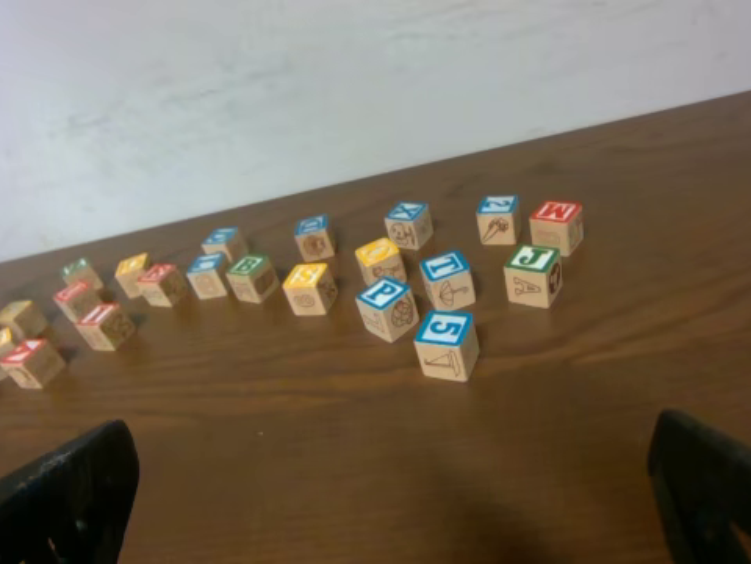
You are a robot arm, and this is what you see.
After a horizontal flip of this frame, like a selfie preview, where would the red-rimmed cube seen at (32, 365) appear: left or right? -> right
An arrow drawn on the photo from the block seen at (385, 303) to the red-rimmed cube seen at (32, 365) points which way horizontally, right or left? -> left
